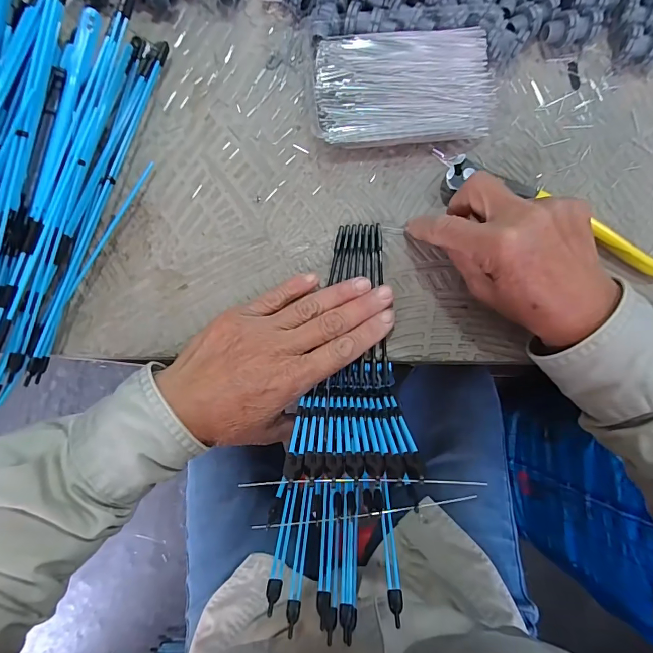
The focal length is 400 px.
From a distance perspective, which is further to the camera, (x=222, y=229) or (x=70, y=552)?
(x=222, y=229)

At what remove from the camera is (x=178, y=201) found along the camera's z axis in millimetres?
292

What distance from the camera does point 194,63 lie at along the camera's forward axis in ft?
1.022

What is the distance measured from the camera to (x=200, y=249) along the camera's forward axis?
286 mm

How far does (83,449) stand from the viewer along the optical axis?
220mm

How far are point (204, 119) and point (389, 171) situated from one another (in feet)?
0.480

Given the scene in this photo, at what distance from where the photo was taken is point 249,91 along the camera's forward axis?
30.8 cm

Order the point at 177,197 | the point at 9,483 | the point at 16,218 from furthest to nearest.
the point at 177,197 → the point at 16,218 → the point at 9,483

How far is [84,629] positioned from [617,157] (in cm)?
128.1

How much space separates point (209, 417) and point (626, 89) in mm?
394

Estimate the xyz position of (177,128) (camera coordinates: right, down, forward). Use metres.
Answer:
(-0.113, -0.150, 0.302)

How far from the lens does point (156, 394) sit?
0.747 feet

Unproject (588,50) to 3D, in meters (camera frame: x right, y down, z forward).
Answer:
(0.207, -0.218, 0.313)

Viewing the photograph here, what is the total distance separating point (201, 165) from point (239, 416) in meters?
0.188

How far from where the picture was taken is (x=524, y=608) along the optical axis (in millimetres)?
422

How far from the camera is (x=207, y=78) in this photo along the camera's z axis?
310 mm

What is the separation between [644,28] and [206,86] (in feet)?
1.089

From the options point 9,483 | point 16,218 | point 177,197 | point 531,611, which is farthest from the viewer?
point 531,611

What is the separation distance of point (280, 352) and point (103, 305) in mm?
135

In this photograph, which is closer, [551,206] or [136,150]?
[551,206]

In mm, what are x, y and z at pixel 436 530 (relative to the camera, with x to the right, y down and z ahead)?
(121, 223, 435)

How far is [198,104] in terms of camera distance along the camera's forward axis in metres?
0.306

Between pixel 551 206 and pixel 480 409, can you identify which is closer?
pixel 551 206
